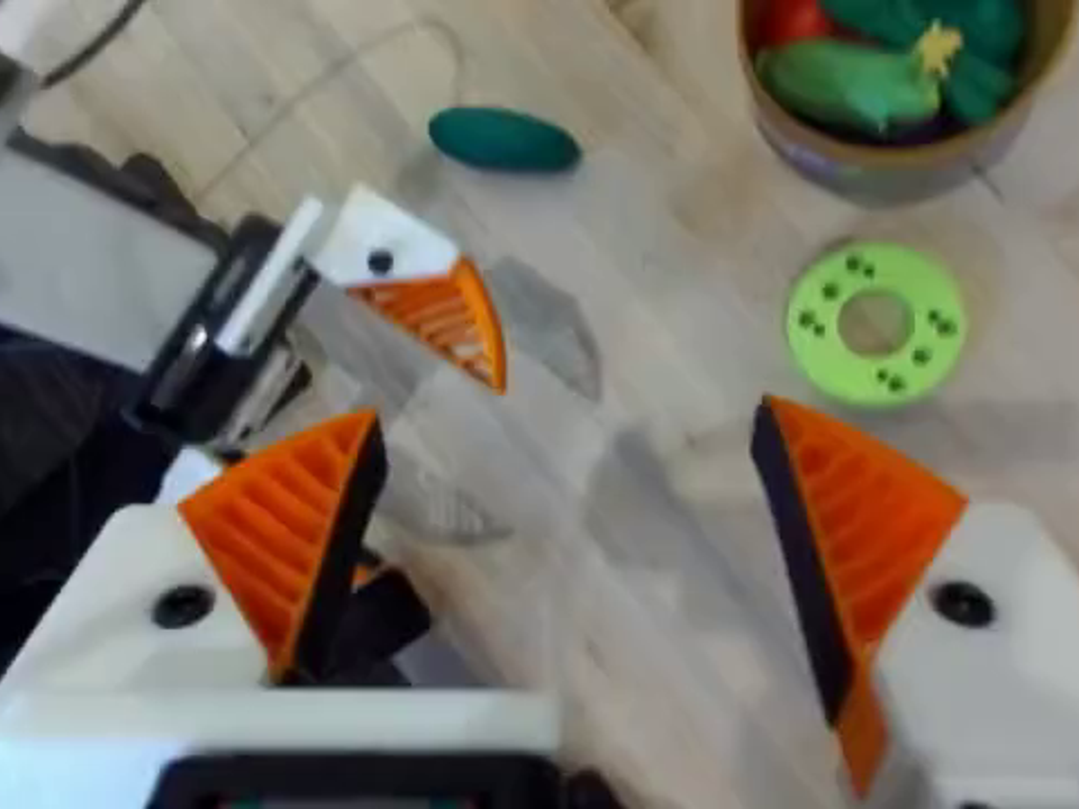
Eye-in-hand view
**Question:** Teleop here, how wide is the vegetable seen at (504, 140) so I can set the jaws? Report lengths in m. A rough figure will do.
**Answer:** 0.04 m, roughly.

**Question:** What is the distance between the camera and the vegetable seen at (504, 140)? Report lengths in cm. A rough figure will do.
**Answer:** I'd say 47 cm.

